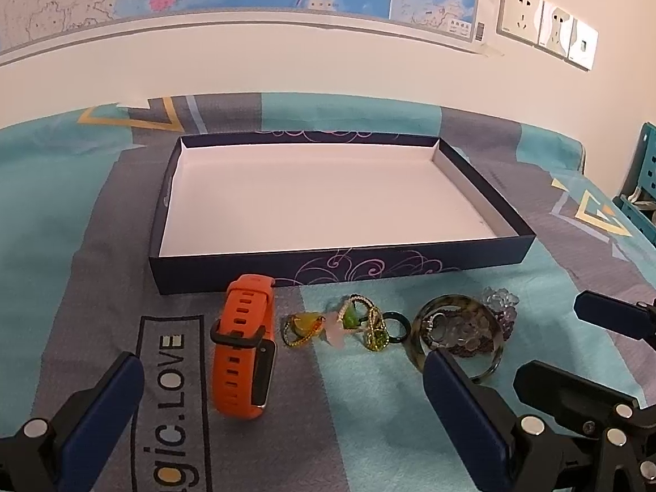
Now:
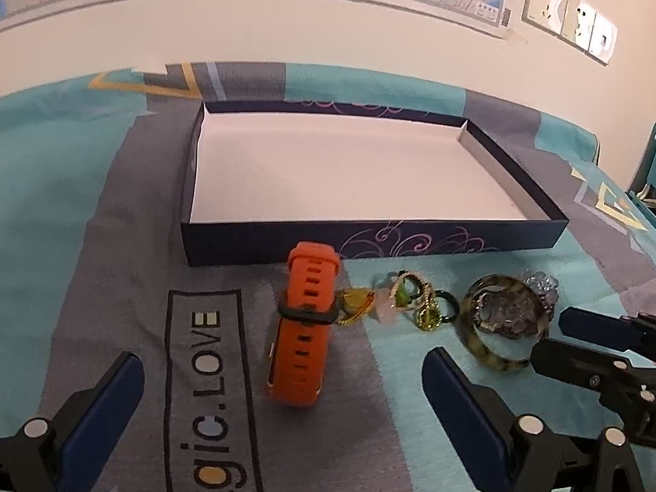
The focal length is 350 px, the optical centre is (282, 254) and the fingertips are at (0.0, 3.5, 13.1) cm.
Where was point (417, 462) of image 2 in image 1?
[356, 473]
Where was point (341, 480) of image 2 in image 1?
[282, 485]
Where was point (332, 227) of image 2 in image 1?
[287, 256]
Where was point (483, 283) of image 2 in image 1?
[435, 304]
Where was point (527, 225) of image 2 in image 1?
[490, 243]
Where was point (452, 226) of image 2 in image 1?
[405, 250]
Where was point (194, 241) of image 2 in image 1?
[162, 273]
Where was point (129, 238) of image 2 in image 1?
[109, 270]
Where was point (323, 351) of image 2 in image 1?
[250, 370]
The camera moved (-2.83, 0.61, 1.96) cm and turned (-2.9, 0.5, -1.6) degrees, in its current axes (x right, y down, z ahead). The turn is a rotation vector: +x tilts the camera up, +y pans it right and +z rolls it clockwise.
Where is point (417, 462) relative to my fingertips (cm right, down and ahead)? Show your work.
Match in image 1: (356, 473)
Lens distortion: too large to triangulate
Depth ≈ 12.5 cm
Right of the camera ≈ 5.9 cm
Down from the camera ≈ 9.1 cm
Offset = (right, down, depth) − fingertips = (5.9, 9.1, 12.5) − (0.0, 3.5, 13.1) = (5.9, 5.6, -0.6) cm
Between the fingers? no
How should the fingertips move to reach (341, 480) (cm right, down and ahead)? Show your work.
Match in image 1: (282, 485)
Lens distortion: too large to triangulate
Depth ≈ 12.0 cm
Right of the camera ≈ 2.4 cm
Down from the camera ≈ 9.2 cm
Offset = (right, down, depth) − fingertips = (2.4, 9.2, 12.0) − (0.0, 3.5, 13.1) = (2.4, 5.7, -1.1) cm
Between the fingers? no
